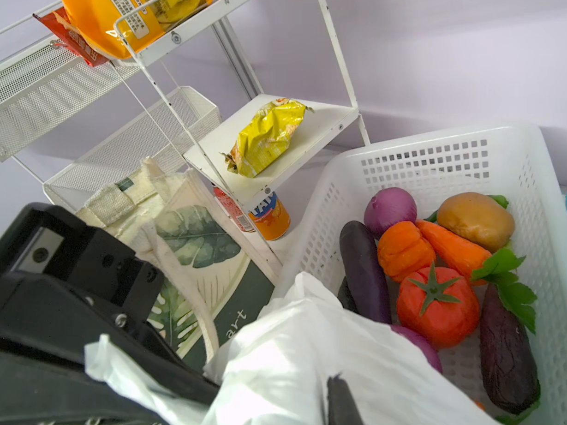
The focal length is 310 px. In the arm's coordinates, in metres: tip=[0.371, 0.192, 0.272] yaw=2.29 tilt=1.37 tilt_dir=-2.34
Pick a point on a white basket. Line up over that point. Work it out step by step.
White basket: at (494, 161)
Going straight down, the gripper lands at: (308, 395)
Offset right in the picture ≈ 0.181 m
Offset up in the picture ≈ 0.298 m
Picture right, in the arm's axes = (cos(yaw), sin(yaw)) = (cos(2.29), sin(2.29)) = (-0.659, 0.752)
Picture up, in the arm's axes = (-sin(yaw), cos(yaw)) = (-0.752, -0.659)
Move = offset right · picture right + offset up · picture up = 0.181 · (-0.659, 0.752) + 0.298 · (-0.752, -0.659) = (-0.343, -0.060) m
Goal = tip + move = (0.371, 0.192) + (-0.343, -0.060) = (0.028, 0.132) m
Distance to move = √((-0.343)² + (-0.060)²) = 0.348 m
Already lined up (within 0.02 m)? 0.348 ≥ 0.02, so no
